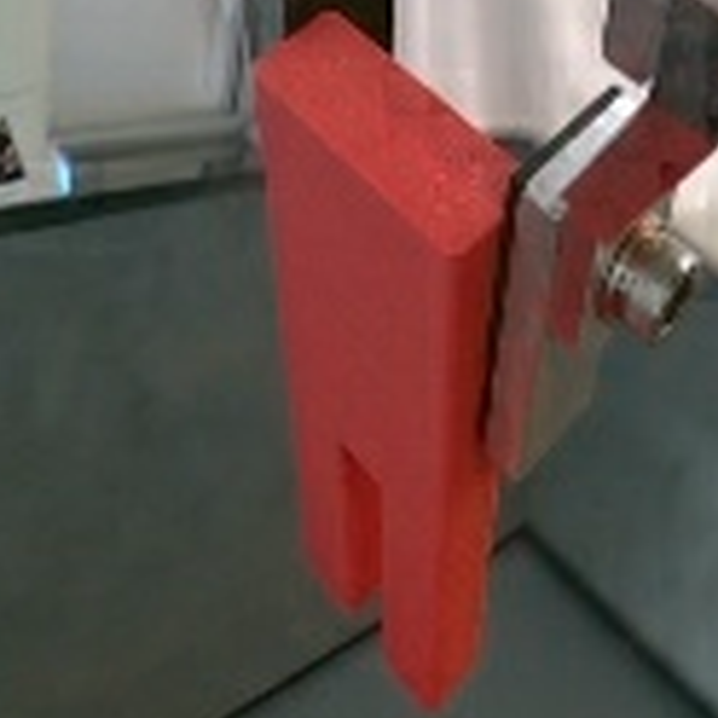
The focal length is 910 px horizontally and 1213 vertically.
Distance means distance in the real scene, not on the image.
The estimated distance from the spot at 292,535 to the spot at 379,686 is 0.085 m.
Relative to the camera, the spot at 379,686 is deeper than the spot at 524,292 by 0.411 m.
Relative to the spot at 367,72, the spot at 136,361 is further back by 0.342 m.
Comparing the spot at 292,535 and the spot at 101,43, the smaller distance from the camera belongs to the spot at 292,535.
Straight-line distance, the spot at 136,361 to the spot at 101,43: 0.628 m.
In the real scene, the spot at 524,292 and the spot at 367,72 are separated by 0.032 m, point to point.
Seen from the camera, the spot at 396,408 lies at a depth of 0.132 m.
